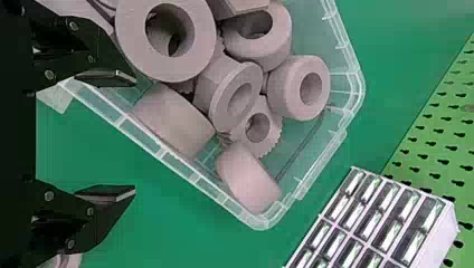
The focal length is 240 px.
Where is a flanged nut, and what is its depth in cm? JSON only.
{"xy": [255, 31], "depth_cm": 36.7}
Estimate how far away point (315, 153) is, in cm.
36.6
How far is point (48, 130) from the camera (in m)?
0.29
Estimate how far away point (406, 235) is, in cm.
48.9
